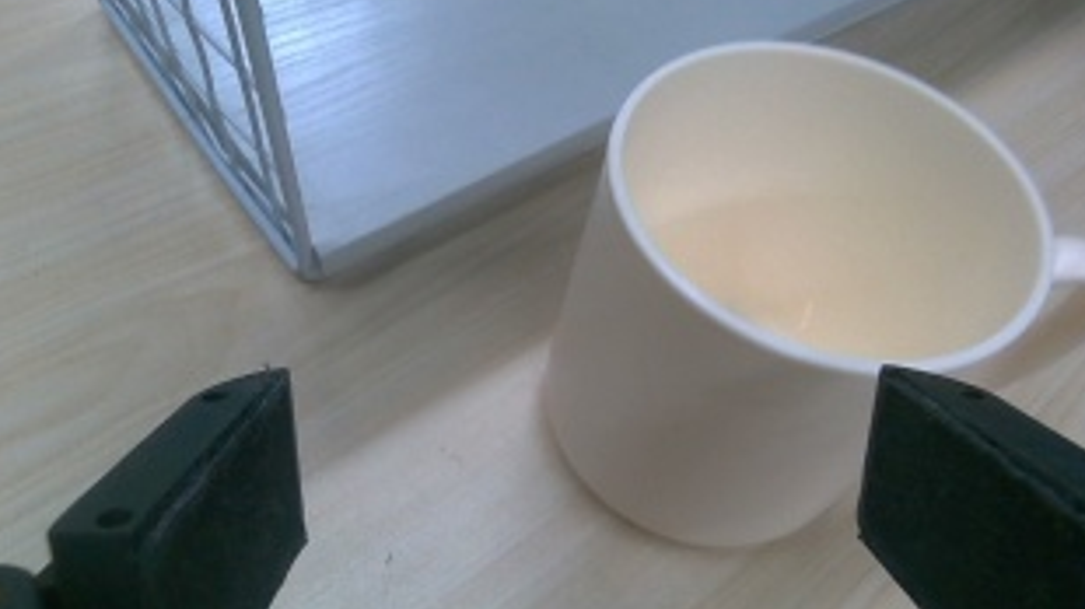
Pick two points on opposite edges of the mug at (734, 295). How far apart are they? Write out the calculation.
Physical span ≈ 11.2 cm
Edges: (552, 418), (985, 127)
Span in pixels = √((985 - 552)² + (418 - 127)²) = 522 px
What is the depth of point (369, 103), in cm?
24.7
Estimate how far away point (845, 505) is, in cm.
20.5
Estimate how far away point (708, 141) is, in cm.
17.5
